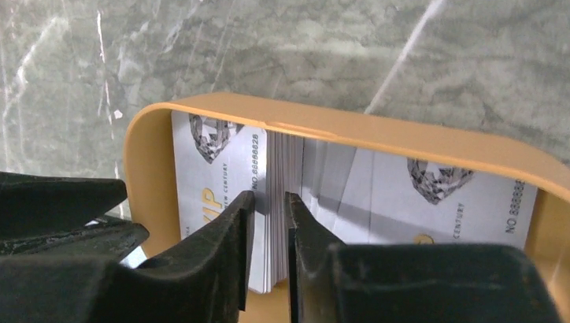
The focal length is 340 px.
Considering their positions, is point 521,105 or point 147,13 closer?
point 521,105

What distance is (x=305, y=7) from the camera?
0.462ft

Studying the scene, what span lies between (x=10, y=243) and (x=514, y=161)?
0.186m

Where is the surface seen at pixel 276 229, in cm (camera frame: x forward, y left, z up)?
(15.6, 0.4, -3.1)

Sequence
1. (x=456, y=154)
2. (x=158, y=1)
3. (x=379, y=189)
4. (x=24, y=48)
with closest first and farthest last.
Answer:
(x=456, y=154), (x=379, y=189), (x=158, y=1), (x=24, y=48)

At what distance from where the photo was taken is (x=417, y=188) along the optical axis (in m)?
0.129

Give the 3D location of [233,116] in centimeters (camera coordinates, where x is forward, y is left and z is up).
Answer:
(12.6, 1.9, 1.6)

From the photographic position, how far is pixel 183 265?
0.075 metres

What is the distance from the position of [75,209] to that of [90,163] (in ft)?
0.314

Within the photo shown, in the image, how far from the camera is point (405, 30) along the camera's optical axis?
0.125 m

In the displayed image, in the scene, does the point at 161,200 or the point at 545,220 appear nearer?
the point at 545,220

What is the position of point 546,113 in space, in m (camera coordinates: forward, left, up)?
(0.112, -0.087, 0.016)

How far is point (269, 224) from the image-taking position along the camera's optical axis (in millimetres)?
151

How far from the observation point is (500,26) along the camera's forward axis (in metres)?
0.111

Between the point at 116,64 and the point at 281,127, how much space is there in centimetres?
15.1

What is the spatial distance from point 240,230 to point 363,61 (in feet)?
0.268

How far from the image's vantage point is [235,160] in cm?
14.8

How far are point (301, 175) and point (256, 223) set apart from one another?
3.0 centimetres

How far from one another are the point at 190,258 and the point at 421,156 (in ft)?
0.218

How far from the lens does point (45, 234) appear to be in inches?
6.86

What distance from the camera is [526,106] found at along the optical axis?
0.374 ft

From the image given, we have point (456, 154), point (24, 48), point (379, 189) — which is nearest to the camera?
point (456, 154)

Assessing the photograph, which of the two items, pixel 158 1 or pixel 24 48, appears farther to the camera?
pixel 24 48
